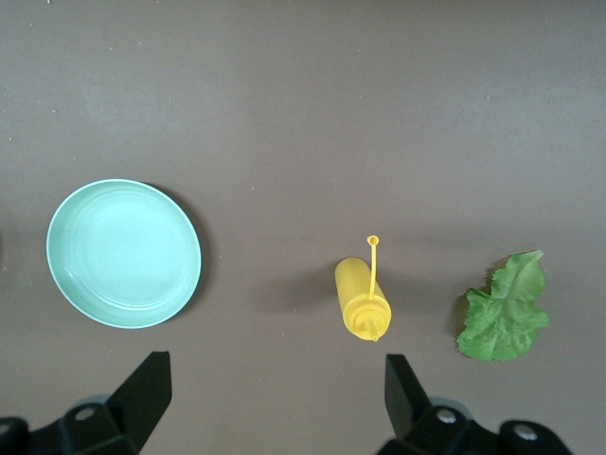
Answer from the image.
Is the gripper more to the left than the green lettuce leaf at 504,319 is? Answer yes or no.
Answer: Yes.
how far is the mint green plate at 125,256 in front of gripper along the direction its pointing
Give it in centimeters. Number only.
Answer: 32.8
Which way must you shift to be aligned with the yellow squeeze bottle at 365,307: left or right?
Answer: right
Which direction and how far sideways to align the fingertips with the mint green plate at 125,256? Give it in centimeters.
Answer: 22.8 left
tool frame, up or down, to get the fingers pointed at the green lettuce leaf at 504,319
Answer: down
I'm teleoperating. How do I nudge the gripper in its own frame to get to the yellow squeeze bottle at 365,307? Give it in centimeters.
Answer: 7.0 right, then 3.7 down, then 18.4 forward
